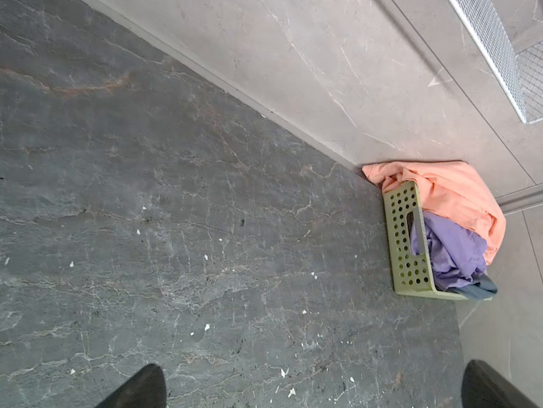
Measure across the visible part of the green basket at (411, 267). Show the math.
True size ≈ 20.7 cm
Edge pixels: (385, 192), (432, 298)
Size in the image = √((432 − 385)² + (298 − 192)²) = 116 px
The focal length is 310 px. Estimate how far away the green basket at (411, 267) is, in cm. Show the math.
Distance = focal length × true size ÷ size in the image = 310 × 20.7 ÷ 116 = 55.3 cm
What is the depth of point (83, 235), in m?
0.271
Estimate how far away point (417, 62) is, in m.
0.427
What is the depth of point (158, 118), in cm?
35.1
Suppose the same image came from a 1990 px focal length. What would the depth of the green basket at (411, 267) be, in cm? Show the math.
Distance = focal length × true size ÷ size in the image = 1990 × 20.7 ÷ 116 = 355.1 cm
